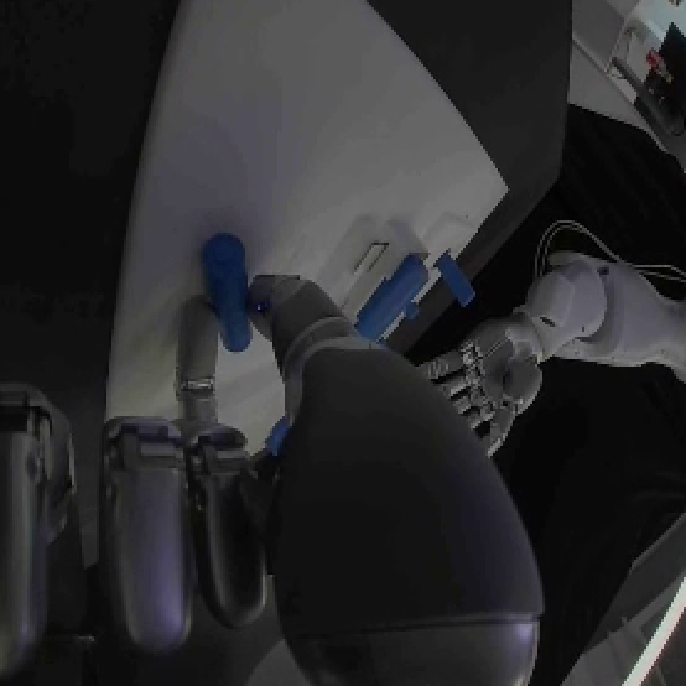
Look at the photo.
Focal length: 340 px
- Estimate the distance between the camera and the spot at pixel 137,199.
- 7.2 cm
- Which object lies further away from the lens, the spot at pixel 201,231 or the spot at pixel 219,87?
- The spot at pixel 201,231
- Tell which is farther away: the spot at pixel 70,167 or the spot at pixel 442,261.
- The spot at pixel 442,261
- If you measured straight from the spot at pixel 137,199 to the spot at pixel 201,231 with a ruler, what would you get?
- 2.6 cm
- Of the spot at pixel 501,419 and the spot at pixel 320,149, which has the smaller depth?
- The spot at pixel 320,149
